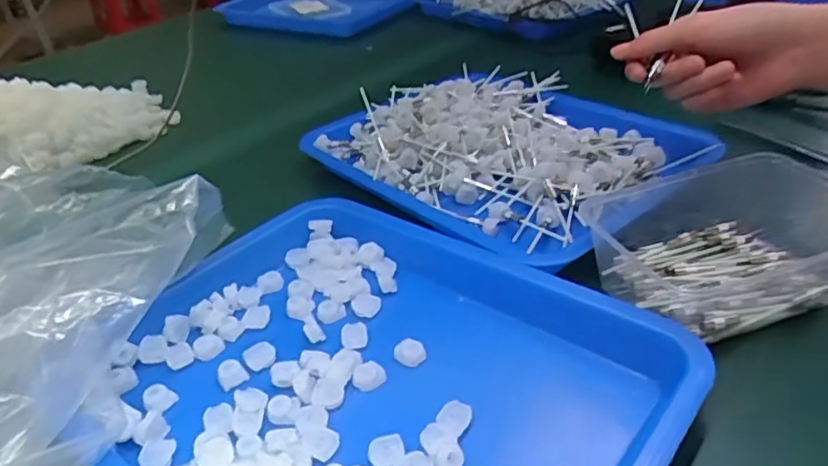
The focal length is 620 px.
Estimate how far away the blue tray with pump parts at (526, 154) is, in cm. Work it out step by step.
Edge pixels: (301, 141), (723, 154)
Actual span: about 39.2 cm
Apparent span = sqrt((723 - 301)^2 + (154 - 141)^2) = 422 px
Distance from the camera = focal length * actual span / apparent span = 620 * 39.2 / 422 = 57.6 cm
